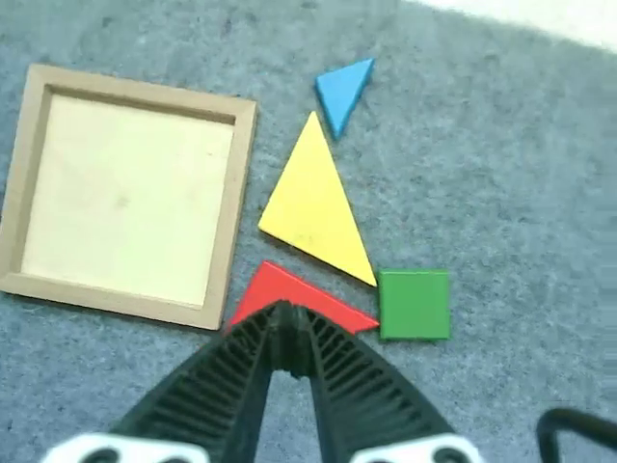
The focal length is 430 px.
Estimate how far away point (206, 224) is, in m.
0.225
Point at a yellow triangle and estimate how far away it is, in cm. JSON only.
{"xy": [313, 207], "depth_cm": 21.9}
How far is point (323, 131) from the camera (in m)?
0.229
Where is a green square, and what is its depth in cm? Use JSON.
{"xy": [414, 304], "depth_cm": 21.6}
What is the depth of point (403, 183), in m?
0.228
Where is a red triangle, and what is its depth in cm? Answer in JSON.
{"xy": [280, 290], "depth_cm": 21.8}
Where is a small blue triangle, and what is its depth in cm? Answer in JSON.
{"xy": [343, 89], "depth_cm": 22.1}
